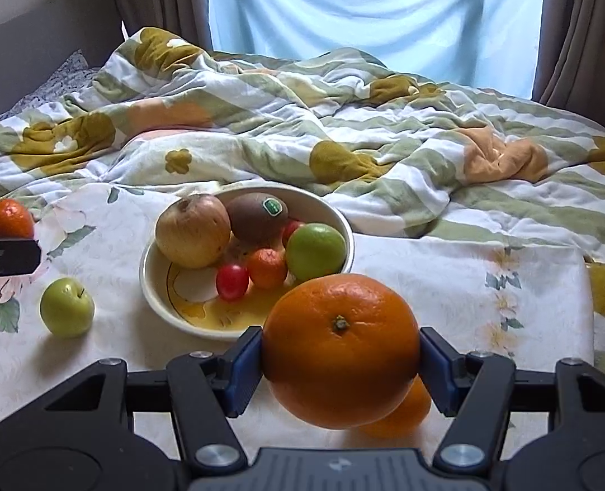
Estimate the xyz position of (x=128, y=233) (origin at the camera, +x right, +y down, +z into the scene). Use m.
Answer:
(-0.202, -0.013, 0.455)

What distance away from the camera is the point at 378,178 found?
27.51 inches

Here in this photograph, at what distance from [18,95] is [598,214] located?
172.3cm

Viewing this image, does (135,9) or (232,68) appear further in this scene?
(135,9)

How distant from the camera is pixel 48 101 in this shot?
3.737 feet

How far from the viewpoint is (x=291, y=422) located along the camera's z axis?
280mm

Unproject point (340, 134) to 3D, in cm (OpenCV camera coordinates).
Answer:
(8.9, -26.5, 96.9)

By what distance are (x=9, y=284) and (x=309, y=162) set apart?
0.584 m

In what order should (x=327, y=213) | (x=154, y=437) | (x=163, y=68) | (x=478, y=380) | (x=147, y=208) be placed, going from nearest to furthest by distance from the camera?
1. (x=478, y=380)
2. (x=154, y=437)
3. (x=327, y=213)
4. (x=147, y=208)
5. (x=163, y=68)

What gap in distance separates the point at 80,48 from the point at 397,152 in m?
1.339

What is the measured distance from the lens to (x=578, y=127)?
93.4 centimetres

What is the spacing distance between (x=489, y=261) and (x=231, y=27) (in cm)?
157.8

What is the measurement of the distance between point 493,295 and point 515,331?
4.3 cm

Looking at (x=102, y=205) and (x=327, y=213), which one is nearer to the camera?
(x=327, y=213)

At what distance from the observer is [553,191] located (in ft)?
2.422

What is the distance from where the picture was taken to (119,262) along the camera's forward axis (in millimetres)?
419

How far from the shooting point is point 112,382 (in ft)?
0.267

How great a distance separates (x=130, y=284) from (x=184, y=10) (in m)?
1.428

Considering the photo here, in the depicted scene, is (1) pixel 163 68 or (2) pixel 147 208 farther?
(1) pixel 163 68

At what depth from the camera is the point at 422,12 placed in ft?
4.142

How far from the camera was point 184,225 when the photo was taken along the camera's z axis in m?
0.352

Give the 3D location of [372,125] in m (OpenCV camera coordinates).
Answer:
(0.169, -0.295, 0.983)

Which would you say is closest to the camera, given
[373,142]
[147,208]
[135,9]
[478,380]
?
[478,380]
